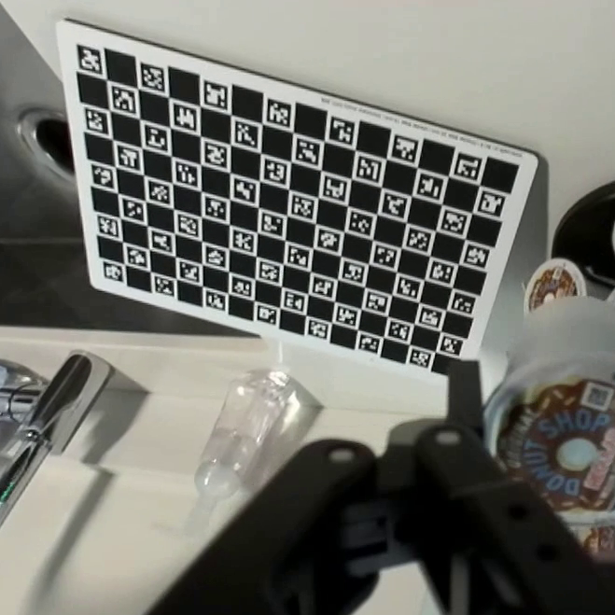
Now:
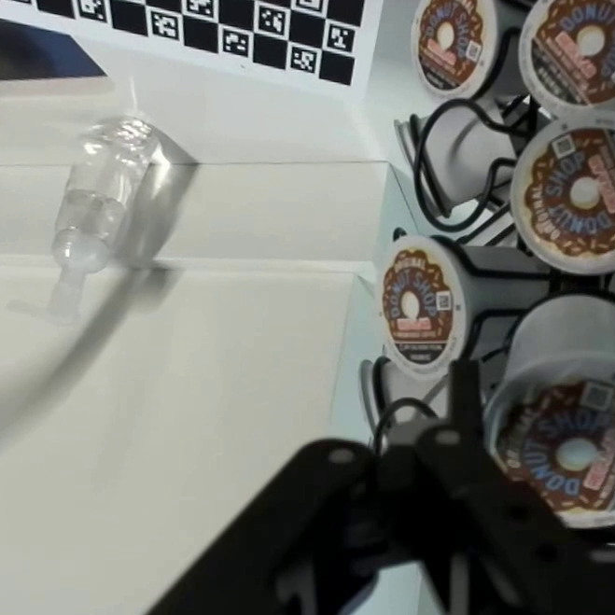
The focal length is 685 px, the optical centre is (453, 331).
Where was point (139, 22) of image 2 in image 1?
[299, 326]
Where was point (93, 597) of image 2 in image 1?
out of view
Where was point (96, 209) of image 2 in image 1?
[235, 443]
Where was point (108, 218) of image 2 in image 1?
[243, 451]
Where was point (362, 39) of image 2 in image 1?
[468, 346]
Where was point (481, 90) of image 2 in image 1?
hidden
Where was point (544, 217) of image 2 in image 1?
hidden
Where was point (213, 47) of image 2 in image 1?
[351, 345]
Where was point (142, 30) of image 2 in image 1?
[300, 331]
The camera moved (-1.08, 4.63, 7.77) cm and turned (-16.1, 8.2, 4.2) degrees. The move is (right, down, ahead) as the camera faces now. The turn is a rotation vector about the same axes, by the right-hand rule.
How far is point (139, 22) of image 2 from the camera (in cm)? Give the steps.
Same point in image 1: (299, 326)
Lens distortion: small
Corrected for the turn = (299, 326) rotated by (16.1, -8.2, -4.2) degrees = (175, 139)
Shift in y = 139 - 22 = 117 px
Pixels from centre = 139 - 331 = -192 px
Depth = (focal length · move down - pixels from centre · move ahead) / shift = (685 · 4.63 - (-192) · 7.77) / 117 = (3171.55 - (-1491.84)) / 117 = 4663.39 / 117 = 39.9 cm
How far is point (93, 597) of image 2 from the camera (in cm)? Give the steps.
Same point in image 1: out of view, so can't triangulate
Estimated depth ≈ 55.7 cm
